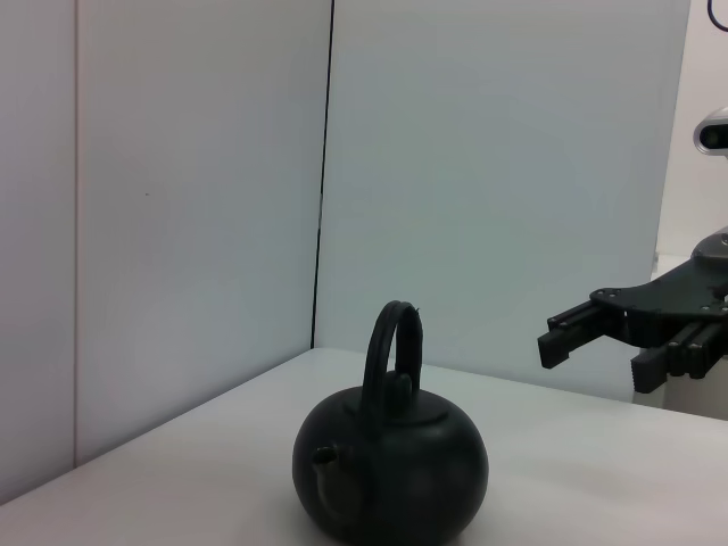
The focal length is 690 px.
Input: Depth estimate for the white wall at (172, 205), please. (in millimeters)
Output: about 610 mm
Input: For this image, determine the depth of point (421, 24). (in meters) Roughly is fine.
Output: about 0.79 m
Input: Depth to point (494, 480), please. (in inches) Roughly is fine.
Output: about 22 in
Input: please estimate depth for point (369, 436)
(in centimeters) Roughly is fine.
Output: about 44 cm
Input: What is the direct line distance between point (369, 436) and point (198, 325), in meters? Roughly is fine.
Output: about 0.29 m
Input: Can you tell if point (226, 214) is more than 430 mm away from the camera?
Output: yes
